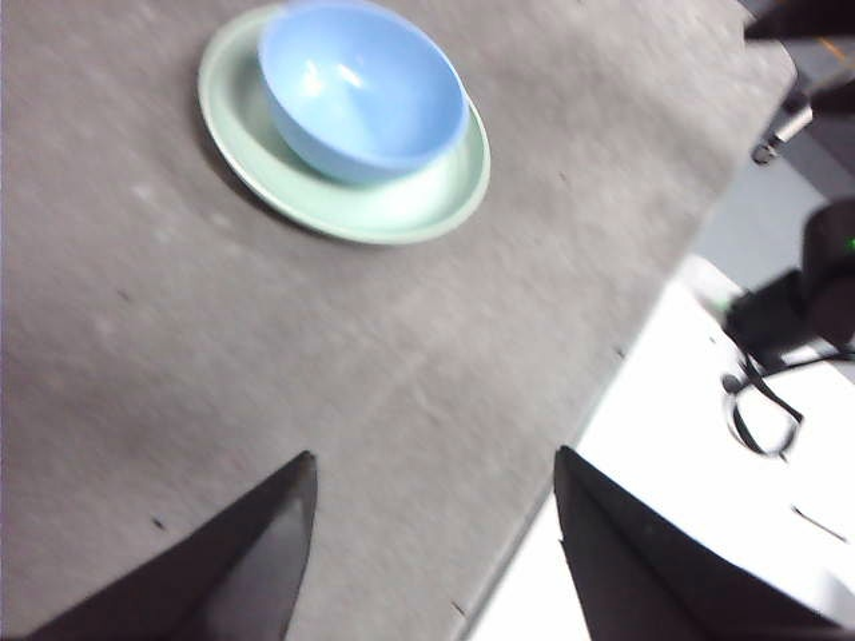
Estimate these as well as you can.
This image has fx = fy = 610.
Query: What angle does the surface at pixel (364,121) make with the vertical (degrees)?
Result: 72
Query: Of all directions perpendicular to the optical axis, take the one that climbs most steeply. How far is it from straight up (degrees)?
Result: 55
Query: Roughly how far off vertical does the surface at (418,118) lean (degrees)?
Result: 41
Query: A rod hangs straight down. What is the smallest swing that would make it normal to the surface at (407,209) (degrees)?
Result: 5
